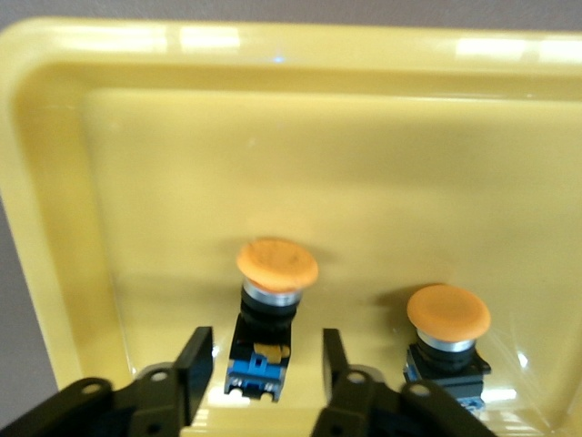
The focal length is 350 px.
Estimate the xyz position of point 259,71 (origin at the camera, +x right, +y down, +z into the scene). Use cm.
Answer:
(-1.3, -5.9, 14.0)

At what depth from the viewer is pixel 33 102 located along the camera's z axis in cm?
13.7

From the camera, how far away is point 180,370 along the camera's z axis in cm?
12.1

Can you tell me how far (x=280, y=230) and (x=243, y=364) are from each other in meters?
0.069

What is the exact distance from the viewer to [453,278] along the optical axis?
0.195m

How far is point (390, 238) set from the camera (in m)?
0.186

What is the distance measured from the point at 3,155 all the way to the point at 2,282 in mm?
96

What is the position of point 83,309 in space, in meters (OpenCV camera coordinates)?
(-0.108, 0.046, 0.179)

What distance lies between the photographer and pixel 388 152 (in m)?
0.169

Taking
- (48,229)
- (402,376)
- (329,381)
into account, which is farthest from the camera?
(402,376)

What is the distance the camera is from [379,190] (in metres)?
0.176

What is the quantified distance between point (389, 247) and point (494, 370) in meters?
0.115

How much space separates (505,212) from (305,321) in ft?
0.403

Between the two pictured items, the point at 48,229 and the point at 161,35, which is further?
the point at 48,229

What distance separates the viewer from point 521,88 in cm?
15.1

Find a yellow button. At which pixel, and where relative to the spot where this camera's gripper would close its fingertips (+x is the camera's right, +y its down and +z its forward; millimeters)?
(272,273), offset (1, -35, 2)

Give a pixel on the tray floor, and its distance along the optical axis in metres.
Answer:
[272, 136], 0.166 metres

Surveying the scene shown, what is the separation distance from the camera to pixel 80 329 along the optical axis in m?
0.179
